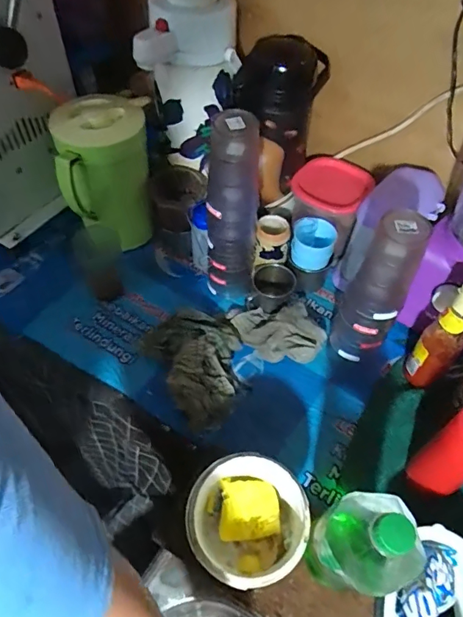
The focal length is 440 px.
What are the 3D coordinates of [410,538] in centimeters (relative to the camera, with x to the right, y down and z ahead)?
(13.7, 17.6, 33.7)

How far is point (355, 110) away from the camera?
841mm

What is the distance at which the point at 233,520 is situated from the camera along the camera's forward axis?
52.9 cm

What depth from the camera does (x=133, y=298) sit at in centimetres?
82.2

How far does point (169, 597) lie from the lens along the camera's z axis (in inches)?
22.50

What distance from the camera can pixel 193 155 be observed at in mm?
806

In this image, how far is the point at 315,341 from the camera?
2.427ft

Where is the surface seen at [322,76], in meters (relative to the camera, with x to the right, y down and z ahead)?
(0.151, -0.385, 0.736)

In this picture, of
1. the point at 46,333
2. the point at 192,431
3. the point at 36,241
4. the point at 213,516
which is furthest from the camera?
the point at 36,241

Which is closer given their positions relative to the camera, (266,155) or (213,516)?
(213,516)

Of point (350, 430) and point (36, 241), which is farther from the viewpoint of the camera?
point (36, 241)

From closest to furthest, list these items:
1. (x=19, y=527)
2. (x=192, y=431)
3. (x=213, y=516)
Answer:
1. (x=19, y=527)
2. (x=213, y=516)
3. (x=192, y=431)

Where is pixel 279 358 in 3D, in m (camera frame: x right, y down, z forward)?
(0.079, 0.084, 0.735)

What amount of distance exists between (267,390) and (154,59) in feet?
1.79

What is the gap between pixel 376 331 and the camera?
650mm

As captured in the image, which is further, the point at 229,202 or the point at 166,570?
the point at 229,202

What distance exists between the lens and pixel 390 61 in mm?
798

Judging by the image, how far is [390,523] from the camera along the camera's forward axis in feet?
1.13

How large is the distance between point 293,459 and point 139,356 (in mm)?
298

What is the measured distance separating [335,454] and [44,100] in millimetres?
769

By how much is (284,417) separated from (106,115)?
1.923 feet

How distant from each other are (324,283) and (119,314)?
0.40 m

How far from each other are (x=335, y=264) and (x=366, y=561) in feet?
1.90
